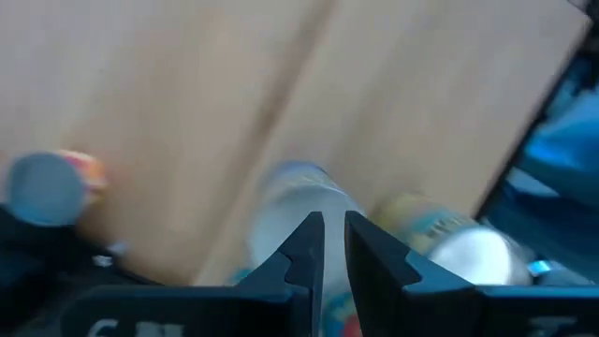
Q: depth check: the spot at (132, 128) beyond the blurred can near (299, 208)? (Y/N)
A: Y.
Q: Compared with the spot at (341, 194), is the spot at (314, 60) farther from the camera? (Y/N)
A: Y.
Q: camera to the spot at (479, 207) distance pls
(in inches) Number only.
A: 11.2
